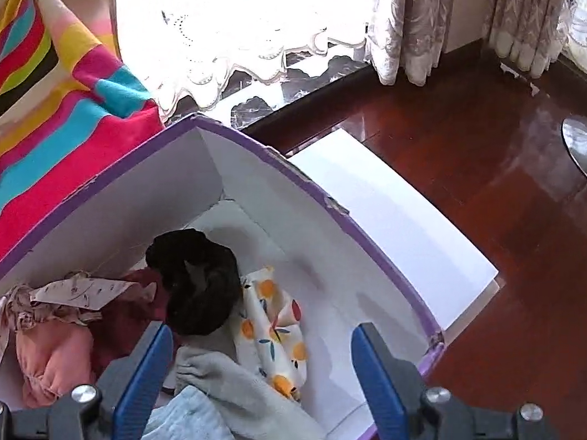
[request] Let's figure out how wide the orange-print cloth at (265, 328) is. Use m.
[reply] Best guess: 0.05 metres.
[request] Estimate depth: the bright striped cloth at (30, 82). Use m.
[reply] The camera is 0.39 metres from the bright striped cloth at (30, 82).
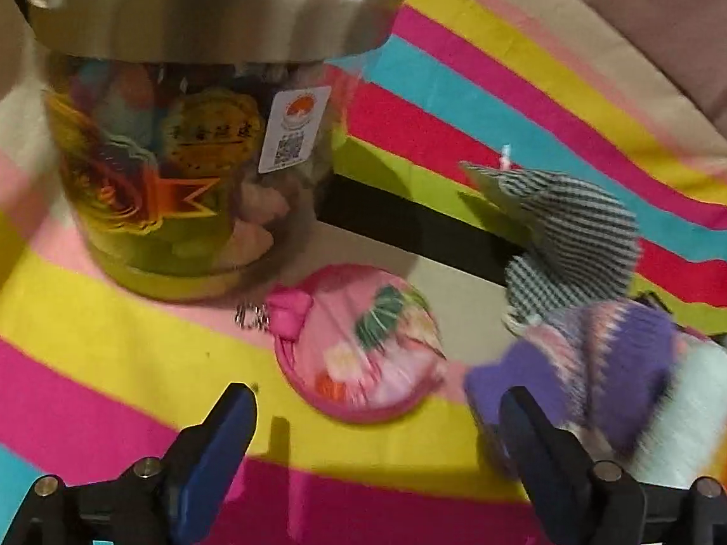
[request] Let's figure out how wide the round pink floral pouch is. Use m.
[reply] Best guess: 0.07 metres.
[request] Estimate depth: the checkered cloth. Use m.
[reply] The camera is 0.19 metres from the checkered cloth.
